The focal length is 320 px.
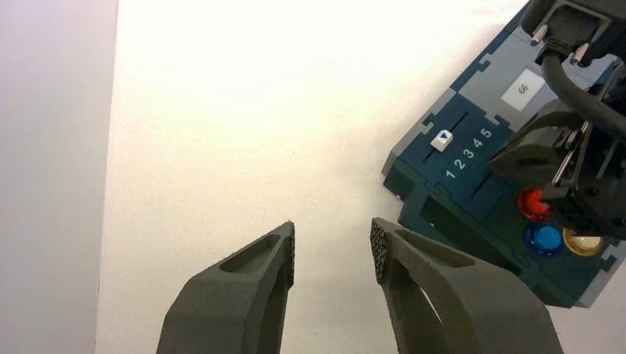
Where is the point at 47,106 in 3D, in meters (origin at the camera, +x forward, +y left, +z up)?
(0.486, 0.406, 0.110)

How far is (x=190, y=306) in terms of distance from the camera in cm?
7.2

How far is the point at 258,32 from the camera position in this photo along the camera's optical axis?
0.493m

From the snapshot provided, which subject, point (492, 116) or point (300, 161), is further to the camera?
point (300, 161)

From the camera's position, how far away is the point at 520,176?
0.884 ft

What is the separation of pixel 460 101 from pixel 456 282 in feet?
1.018

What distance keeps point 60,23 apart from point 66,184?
0.951 ft

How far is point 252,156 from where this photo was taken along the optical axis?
0.437 m

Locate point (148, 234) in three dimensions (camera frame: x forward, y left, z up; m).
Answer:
(0.417, 0.215, -0.073)

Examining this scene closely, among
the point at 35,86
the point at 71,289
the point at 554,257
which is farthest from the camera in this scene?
the point at 35,86

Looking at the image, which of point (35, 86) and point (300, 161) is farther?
point (35, 86)

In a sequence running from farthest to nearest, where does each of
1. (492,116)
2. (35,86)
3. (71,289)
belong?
(35,86) → (71,289) → (492,116)

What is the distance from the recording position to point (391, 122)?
43.6 cm

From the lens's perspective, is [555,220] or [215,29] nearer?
[555,220]

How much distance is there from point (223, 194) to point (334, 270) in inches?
6.90

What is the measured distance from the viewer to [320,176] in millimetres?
422

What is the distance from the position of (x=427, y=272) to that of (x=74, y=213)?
0.497 metres

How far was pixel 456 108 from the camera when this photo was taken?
339 mm

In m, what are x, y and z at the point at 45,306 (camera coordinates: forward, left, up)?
(0.400, 0.337, -0.162)

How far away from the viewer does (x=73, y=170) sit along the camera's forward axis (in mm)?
451

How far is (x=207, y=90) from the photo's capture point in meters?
0.472

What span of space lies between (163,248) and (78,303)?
0.403ft

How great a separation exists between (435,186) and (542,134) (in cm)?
10.6
